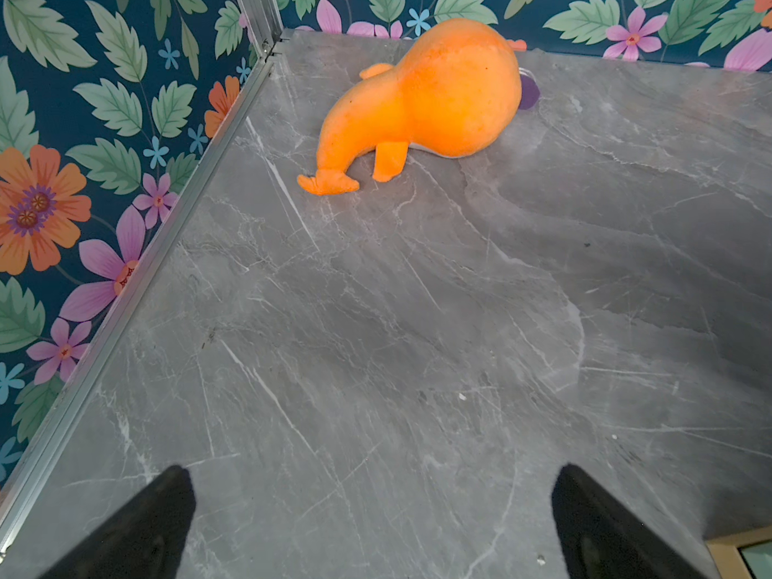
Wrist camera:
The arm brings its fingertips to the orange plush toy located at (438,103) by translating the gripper 5.2 centimetres right, 6.4 centimetres up and 29.1 centimetres forward.
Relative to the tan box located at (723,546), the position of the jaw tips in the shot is higher.
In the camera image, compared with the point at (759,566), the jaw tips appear higher.
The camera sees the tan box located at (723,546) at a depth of 22.3 centimetres.
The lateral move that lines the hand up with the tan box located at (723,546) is 20.7 centimetres right.
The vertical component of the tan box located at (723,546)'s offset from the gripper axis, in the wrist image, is 14.9 centimetres down.
